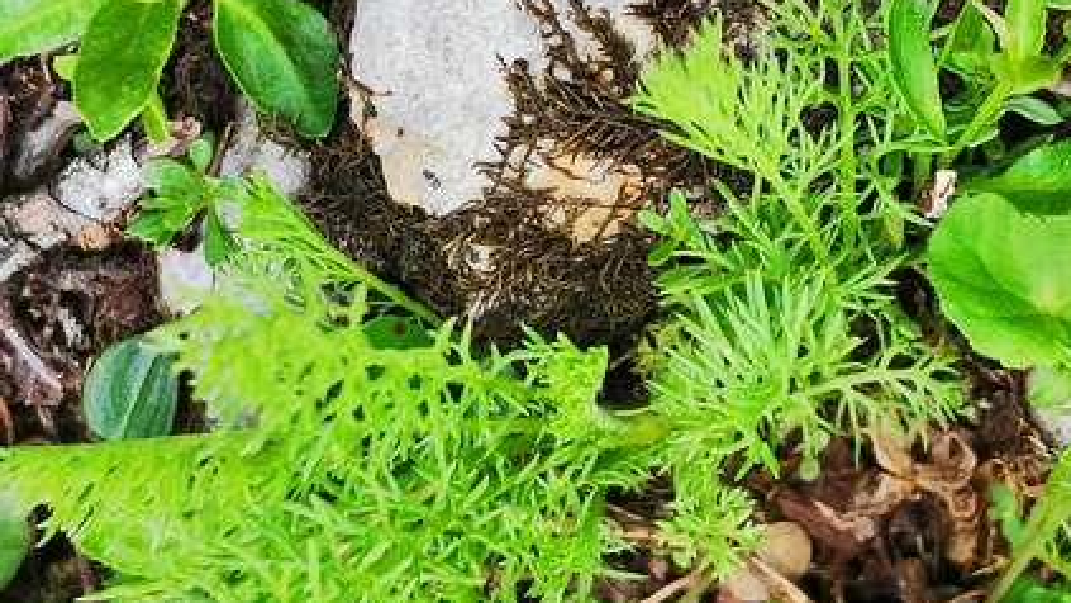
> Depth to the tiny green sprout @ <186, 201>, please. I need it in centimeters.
Approximately 42.7cm
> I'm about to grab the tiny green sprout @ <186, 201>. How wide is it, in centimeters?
Approximately 1.8cm
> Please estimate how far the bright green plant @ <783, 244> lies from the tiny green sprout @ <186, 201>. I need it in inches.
Approximately 4.5in
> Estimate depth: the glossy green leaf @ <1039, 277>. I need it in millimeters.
Approximately 382mm
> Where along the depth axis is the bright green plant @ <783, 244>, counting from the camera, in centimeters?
Approximately 39.6cm
